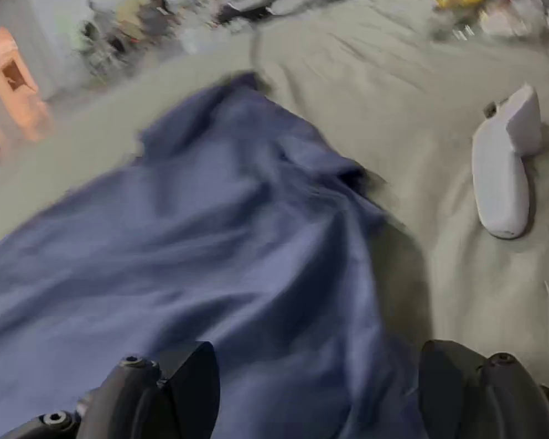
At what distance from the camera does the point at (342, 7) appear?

69.8 centimetres

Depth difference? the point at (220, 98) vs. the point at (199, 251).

15.3 centimetres

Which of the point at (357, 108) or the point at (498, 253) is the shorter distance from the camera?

the point at (498, 253)

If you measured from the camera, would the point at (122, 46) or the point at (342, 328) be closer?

the point at (342, 328)

